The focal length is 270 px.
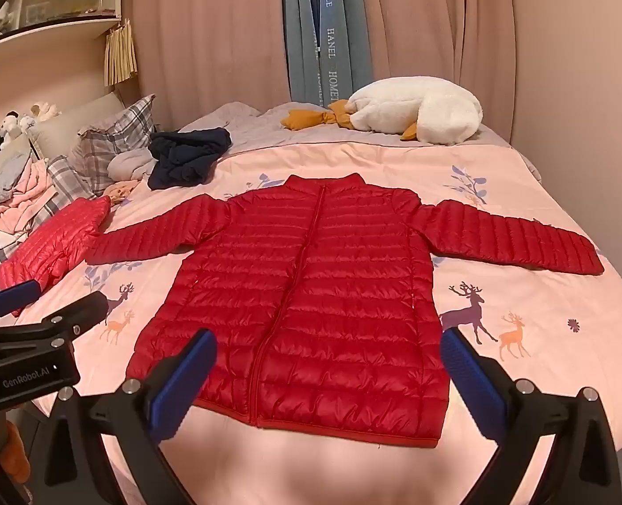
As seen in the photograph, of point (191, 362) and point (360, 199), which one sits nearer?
point (191, 362)

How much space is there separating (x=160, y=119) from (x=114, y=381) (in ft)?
5.541

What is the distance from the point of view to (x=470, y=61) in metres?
0.985

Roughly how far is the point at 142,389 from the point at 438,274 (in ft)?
1.328

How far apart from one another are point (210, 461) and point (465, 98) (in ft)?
3.542

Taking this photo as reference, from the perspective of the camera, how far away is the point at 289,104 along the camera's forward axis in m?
1.308

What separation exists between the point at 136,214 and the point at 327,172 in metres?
0.589

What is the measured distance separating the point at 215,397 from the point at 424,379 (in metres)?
0.218

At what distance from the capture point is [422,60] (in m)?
1.069

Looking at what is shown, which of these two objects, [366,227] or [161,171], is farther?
[161,171]

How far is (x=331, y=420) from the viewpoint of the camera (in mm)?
217

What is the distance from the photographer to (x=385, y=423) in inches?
8.09

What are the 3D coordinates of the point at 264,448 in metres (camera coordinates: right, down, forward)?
(-0.050, 0.197, 0.218)

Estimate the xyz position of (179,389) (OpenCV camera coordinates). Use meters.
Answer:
(-0.044, 0.045, 0.074)

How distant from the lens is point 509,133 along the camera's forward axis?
3.885 ft

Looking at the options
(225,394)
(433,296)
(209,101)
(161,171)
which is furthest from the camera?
(209,101)

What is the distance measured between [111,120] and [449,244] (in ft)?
4.924

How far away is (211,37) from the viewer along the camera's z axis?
1.100 m

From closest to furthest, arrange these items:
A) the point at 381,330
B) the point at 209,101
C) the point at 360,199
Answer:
the point at 381,330 → the point at 360,199 → the point at 209,101

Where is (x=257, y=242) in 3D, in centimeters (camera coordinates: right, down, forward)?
(-9.3, -1.8, 46.6)

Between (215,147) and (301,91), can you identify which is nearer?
(215,147)

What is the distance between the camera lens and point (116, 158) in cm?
87.9

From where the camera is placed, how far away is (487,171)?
660 mm
